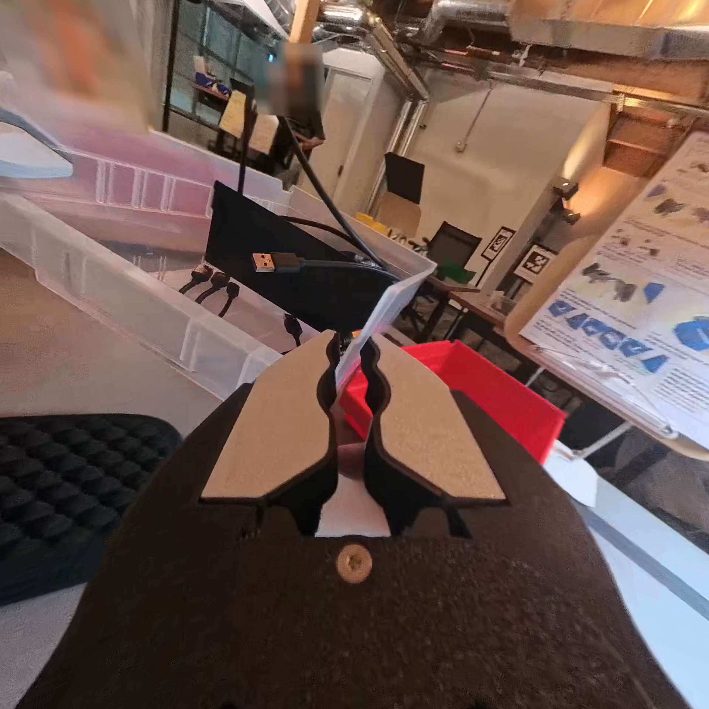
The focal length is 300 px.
How far from the camera would you say the loose USB plug at 274,263 is?
=> roughly 20.3 cm
Does the surface at 678,530 appear deeper in the image than the poster board at 633,307?
=> yes
What is the distance between the camera and the black foam mat at 69,479?
=> roughly 20.4 cm
Could you estimate how far the surface at 514,214 is from the camera?
=> roughly 408.8 cm
Which of the block at 249,230 and the red bin at 479,387 is at the front, depth-wise?
=> the block
